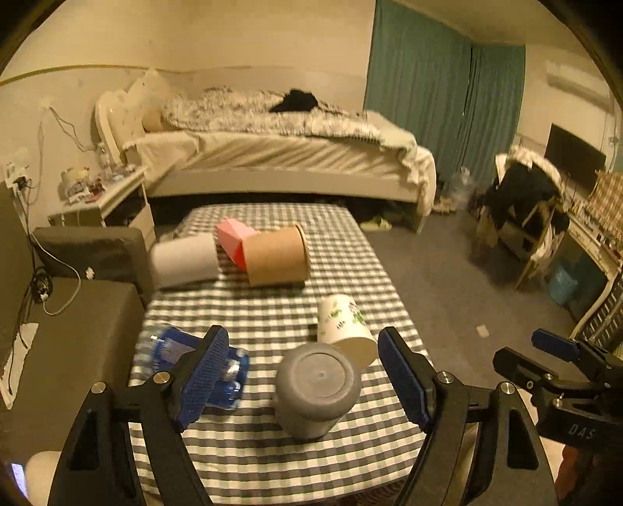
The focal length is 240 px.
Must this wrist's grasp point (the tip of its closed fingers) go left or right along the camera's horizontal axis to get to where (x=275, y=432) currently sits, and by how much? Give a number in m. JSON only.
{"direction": "left", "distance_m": 0.028}

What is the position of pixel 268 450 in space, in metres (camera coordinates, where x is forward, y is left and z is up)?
(0.187, 0.034, -0.185)

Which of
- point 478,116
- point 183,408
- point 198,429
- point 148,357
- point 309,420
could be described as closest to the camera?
point 183,408

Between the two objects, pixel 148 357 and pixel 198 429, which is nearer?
pixel 198 429

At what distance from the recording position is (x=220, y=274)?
375 millimetres

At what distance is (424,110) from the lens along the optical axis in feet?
7.724

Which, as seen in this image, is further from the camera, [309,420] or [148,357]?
[148,357]

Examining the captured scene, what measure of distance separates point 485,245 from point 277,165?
5.492 feet

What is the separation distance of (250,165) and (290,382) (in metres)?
1.245

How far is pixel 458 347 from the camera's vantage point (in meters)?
0.875

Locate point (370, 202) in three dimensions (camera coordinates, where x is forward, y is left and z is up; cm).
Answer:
(177.4, -52.9, 50.3)

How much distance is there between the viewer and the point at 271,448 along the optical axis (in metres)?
0.189

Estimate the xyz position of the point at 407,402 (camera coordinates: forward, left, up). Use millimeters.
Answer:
(73, -39, -50)

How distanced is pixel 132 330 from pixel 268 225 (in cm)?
53.1

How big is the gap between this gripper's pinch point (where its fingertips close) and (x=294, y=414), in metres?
0.077

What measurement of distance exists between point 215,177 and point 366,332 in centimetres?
121.9

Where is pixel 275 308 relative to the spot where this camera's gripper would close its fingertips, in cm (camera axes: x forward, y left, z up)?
(20.6, 3.8, -2.5)

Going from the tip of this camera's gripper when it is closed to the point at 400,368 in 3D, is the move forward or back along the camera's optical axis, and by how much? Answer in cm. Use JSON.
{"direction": "back", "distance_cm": 4.7}

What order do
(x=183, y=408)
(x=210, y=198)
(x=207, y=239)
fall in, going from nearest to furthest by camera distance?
(x=183, y=408) → (x=207, y=239) → (x=210, y=198)

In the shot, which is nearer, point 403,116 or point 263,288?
point 263,288

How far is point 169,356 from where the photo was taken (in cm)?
19.1

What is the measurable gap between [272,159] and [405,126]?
2345 mm

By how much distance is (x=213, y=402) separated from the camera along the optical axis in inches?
7.45

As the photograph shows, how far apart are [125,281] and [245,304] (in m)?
0.554

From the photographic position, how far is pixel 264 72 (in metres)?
1.931

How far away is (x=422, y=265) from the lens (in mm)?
1324

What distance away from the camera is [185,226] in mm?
478
